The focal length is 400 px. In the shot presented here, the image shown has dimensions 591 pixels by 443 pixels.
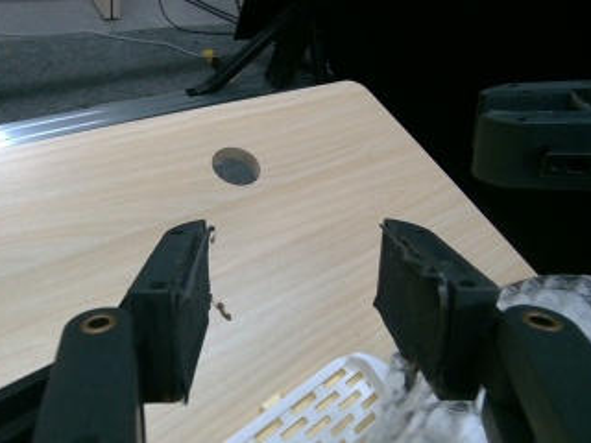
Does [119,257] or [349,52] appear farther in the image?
[349,52]

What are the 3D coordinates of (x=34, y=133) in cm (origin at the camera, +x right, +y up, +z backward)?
(-70.4, 23.7, -102.2)

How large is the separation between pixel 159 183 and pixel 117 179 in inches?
1.43

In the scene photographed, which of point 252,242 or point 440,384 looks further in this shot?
point 252,242

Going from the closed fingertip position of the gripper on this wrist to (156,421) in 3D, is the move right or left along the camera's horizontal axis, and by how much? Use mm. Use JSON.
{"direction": "left", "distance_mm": 91}

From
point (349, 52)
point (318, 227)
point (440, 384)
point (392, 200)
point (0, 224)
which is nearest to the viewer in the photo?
point (440, 384)

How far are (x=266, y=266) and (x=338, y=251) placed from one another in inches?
2.97

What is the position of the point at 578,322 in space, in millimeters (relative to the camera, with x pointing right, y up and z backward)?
(99, -35, -148)

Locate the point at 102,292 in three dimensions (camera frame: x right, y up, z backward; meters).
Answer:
(-0.141, -0.052, -0.283)

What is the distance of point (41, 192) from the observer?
30.7 centimetres

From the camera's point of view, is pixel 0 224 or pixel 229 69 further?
pixel 229 69

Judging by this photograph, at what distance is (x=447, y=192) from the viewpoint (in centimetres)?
48.7

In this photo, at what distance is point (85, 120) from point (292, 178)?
947 millimetres

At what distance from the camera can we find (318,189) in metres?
0.418

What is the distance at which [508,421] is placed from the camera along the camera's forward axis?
6.5 centimetres

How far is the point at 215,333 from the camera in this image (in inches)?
11.70

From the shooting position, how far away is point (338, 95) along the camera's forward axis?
0.524 meters

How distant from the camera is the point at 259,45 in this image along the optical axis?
128.7cm

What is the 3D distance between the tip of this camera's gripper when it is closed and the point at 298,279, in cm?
23.9

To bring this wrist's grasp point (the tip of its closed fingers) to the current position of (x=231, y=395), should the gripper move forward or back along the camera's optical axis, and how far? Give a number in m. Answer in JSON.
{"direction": "forward", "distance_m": 0.163}

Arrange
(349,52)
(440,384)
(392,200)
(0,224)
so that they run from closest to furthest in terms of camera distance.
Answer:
(440,384)
(0,224)
(392,200)
(349,52)

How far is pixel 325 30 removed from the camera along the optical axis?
1348mm

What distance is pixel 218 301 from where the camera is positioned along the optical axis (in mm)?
312

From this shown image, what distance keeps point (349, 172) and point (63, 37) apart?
4.170 feet

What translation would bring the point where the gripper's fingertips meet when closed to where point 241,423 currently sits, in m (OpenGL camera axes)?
(-0.038, -0.130, -0.156)

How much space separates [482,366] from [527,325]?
0.012 meters

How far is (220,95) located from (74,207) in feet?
3.799
